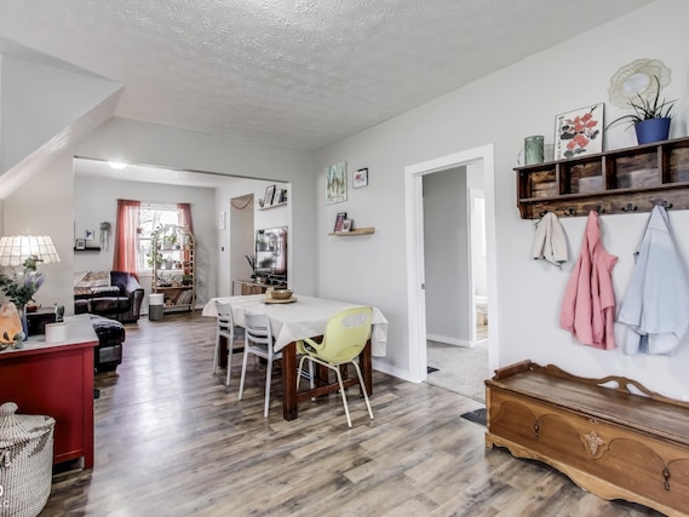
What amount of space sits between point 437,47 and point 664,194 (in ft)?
5.20

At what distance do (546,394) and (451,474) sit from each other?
0.71m

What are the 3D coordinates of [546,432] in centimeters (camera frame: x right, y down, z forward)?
(112, 97, 210)

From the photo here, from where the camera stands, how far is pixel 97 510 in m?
1.82

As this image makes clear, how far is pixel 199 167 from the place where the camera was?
4.05m

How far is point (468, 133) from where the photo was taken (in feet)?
10.1

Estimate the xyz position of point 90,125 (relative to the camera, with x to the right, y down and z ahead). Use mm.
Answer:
(-2185, -1144, 3194)

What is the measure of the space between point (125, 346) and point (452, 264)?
15.0ft

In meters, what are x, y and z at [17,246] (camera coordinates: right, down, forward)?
(-2.33, -0.09, 2.65)

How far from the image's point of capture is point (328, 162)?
467 cm

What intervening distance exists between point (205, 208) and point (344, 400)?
6920 mm

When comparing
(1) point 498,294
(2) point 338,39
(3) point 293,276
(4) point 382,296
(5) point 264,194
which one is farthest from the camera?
(5) point 264,194

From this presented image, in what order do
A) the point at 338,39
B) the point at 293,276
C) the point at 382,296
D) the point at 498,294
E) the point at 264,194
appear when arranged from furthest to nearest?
the point at 264,194
the point at 293,276
the point at 382,296
the point at 498,294
the point at 338,39

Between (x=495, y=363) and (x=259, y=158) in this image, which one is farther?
(x=259, y=158)

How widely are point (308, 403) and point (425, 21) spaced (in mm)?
2873

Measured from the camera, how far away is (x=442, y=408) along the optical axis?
3010 mm

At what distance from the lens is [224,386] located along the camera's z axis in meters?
3.50

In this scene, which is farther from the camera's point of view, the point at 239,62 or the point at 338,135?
the point at 338,135

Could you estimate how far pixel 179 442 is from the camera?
2.49m

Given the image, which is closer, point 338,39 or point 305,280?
point 338,39

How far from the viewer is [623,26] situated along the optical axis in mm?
2207

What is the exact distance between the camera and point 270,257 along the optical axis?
6434 millimetres

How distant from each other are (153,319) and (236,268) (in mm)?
1860
